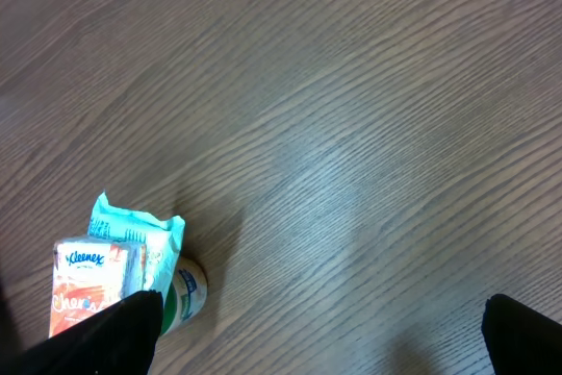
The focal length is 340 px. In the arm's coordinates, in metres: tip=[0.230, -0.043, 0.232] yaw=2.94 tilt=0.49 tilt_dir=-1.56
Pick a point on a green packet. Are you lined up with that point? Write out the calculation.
Green packet: pixel (120, 224)
Going straight down, the gripper lands at: (351, 234)
Gap right in the image ≈ -0.170 m
Gap up in the image ≈ 0.013 m
Image right, in the arm's axes = (cos(yaw), sin(yaw)) = (cos(2.94), sin(2.94)) = (-0.980, 0.200)
Image up, in the arm's axes = (-sin(yaw), cos(yaw)) = (-0.200, -0.980)
Move = gap right * image right + gap up * image up = -0.170 * (-0.980, 0.200) + 0.013 * (-0.200, -0.980) = (0.164, -0.047) m
New position = tip + move = (0.230, -0.043) + (0.164, -0.047) = (0.394, -0.090) m
Length of the move = sqrt(0.164^2 + (-0.047)^2) = 0.171 m
Lined up (within 0.02 m)? 0.171 >= 0.02, so no
